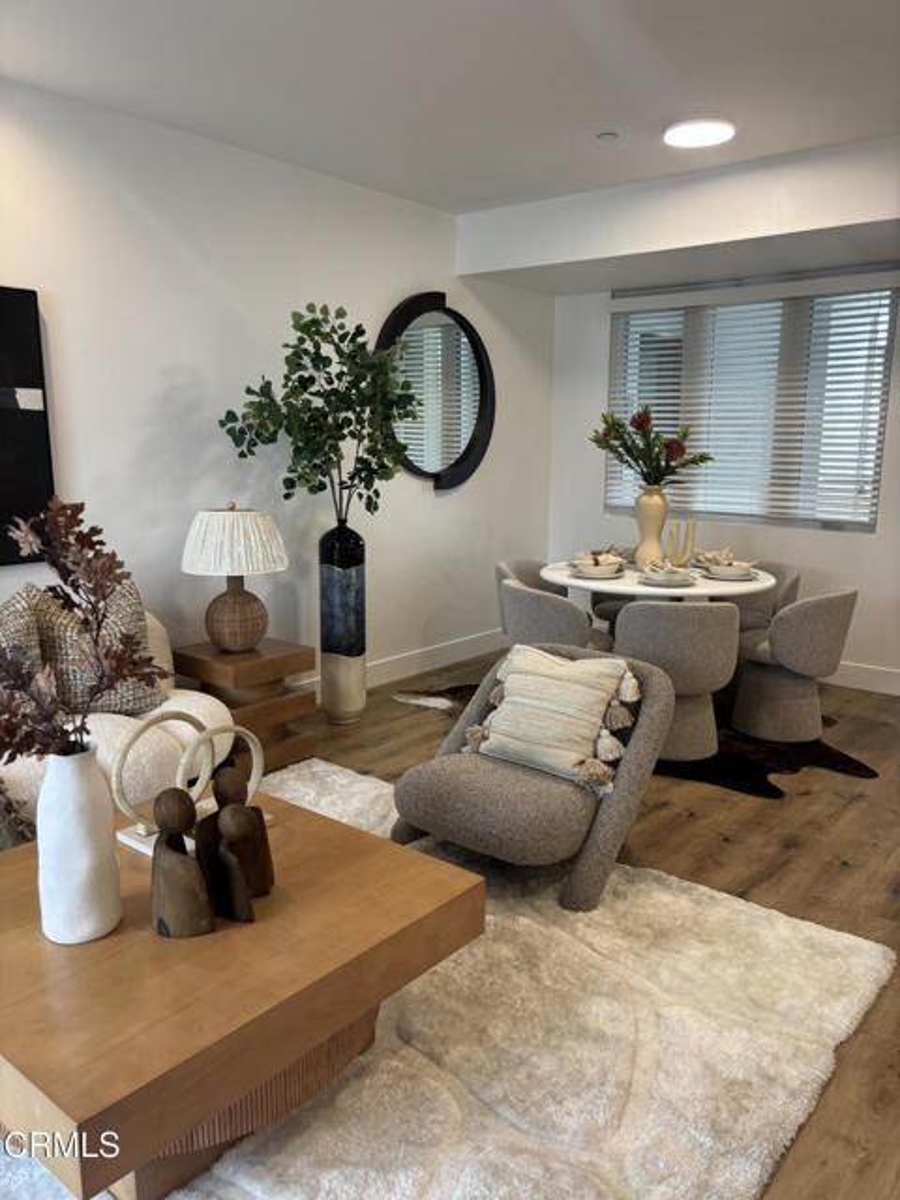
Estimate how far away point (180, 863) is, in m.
1.819
